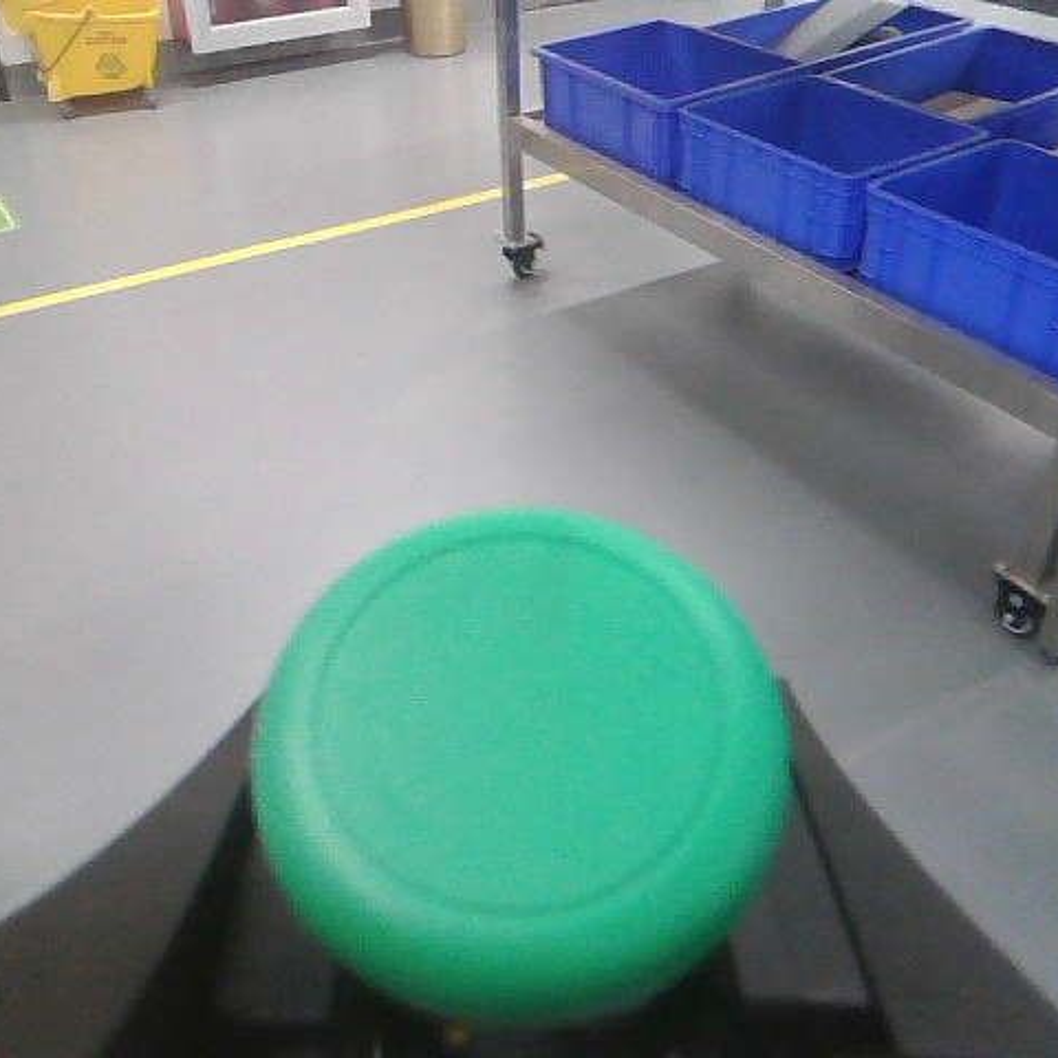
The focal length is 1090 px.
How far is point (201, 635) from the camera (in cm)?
160.4
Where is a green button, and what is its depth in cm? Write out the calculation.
Position in the image: (519, 752)
Opposite edges: (252, 768), (787, 768)
Size in pixels = 787 - 252 = 535 px
Physical size ~ 3.8 cm
Depth = focal length * physical size / size in pixels = 1090 * 3.8 / 535 = 7.7 cm
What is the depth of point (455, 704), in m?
0.08
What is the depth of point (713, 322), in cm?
237.4
